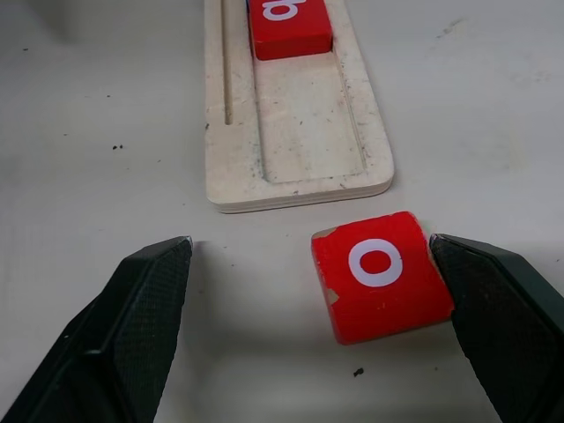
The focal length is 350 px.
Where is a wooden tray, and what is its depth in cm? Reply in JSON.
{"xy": [296, 137], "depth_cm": 12.2}
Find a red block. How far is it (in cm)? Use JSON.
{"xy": [384, 288], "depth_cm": 8.9}
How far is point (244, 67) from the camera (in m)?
0.136
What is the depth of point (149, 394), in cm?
7.0
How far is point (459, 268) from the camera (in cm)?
8.4
